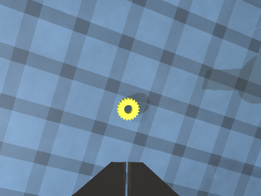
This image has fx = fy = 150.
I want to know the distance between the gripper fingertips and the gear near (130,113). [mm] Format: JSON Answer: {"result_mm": 106}
